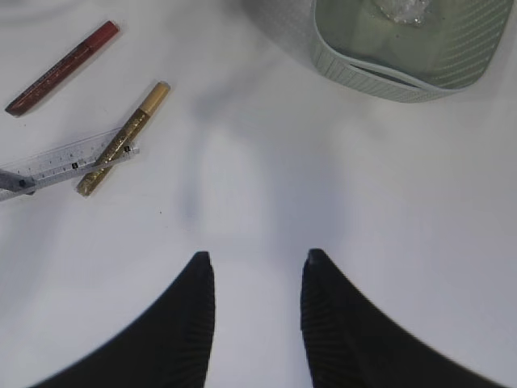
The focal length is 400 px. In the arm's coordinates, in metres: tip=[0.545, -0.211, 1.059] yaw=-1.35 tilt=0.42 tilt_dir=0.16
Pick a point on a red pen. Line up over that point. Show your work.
Red pen: at (35, 93)
Spot straight below the gripper: (244, 202)
Error right in the image ≈ -0.199 m
Error up in the image ≈ 0.106 m
Image right, in the arm's axes = (cos(yaw), sin(yaw)) = (cos(-1.35), sin(-1.35)) = (0.219, -0.976)
Image up, in the arm's axes = (-sin(yaw), cos(yaw)) = (0.976, 0.219)
Move = error right × image right + error up × image up = -0.199 × (0.219, -0.976) + 0.106 × (0.976, 0.219) = (0.060, 0.217) m
Target = tip + move = (0.545, -0.211) + (0.060, 0.217) = (0.605, 0.006) m
Length of the move = √(0.060² + 0.217²) = 0.225 m
Lined up already (within 0.02 m)? 0.225 ≥ 0.02, so no
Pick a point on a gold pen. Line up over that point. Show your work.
Gold pen: at (132, 128)
Spot straight below the gripper: (244, 202)
Error right in the image ≈ -0.107 m
Error up in the image ≈ 0.072 m
Image right, in the arm's axes = (cos(yaw), sin(yaw)) = (cos(-1.35), sin(-1.35)) = (0.219, -0.976)
Image up, in the arm's axes = (-sin(yaw), cos(yaw)) = (0.976, 0.219)
Move = error right × image right + error up × image up = -0.107 × (0.219, -0.976) + 0.072 × (0.976, 0.219) = (0.047, 0.120) m
Target = tip + move = (0.545, -0.211) + (0.047, 0.120) = (0.592, -0.091) m
Length of the move = √(0.047² + 0.120²) = 0.129 m
Lined up already (within 0.02 m)? 0.129 ≥ 0.02, so no
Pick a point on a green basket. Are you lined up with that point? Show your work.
Green basket: at (383, 58)
Spot straight below the gripper: (244, 202)
Error right in the image ≈ 0.141 m
Error up in the image ≈ 0.144 m
Image right, in the arm's axes = (cos(yaw), sin(yaw)) = (cos(-1.35), sin(-1.35)) = (0.219, -0.976)
Image up, in the arm's axes = (-sin(yaw), cos(yaw)) = (0.976, 0.219)
Move = error right × image right + error up × image up = 0.141 × (0.219, -0.976) + 0.144 × (0.976, 0.219) = (0.171, -0.106) m
Target = tip + move = (0.545, -0.211) + (0.171, -0.106) = (0.716, -0.317) m
Length of the move = √(0.171² + (-0.106)²) = 0.201 m
Lined up (within 0.02 m)? 0.201 ≥ 0.02, so no
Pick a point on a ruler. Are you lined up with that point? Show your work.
Ruler: at (60, 165)
Spot straight below the gripper: (244, 202)
Error right in the image ≈ -0.176 m
Error up in the image ≈ 0.037 m
Image right, in the arm's axes = (cos(yaw), sin(yaw)) = (cos(-1.35), sin(-1.35)) = (0.219, -0.976)
Image up, in the arm's axes = (-sin(yaw), cos(yaw)) = (0.976, 0.219)
Move = error right × image right + error up × image up = -0.176 × (0.219, -0.976) + 0.037 × (0.976, 0.219) = (-0.002, 0.180) m
Target = tip + move = (0.545, -0.211) + (-0.002, 0.180) = (0.543, -0.031) m
Length of the move = √((-0.002)² + 0.180²) = 0.180 m
Lined up (within 0.02 m)? 0.180 ≥ 0.02, so no
